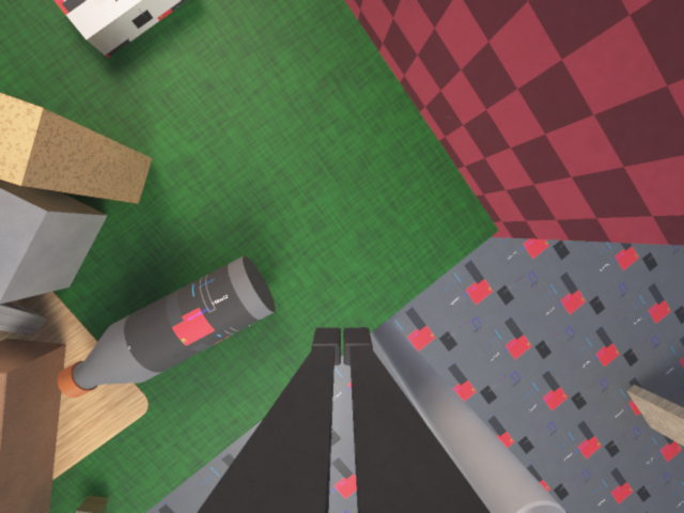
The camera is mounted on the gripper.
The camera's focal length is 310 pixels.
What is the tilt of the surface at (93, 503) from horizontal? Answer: 90 deg
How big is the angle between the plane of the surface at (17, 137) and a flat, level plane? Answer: 0 deg
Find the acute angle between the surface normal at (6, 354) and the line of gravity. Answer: 90 deg
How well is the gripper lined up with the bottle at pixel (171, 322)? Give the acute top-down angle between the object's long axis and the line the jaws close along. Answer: 27 deg
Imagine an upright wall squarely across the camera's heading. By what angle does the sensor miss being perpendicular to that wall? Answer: 8 deg
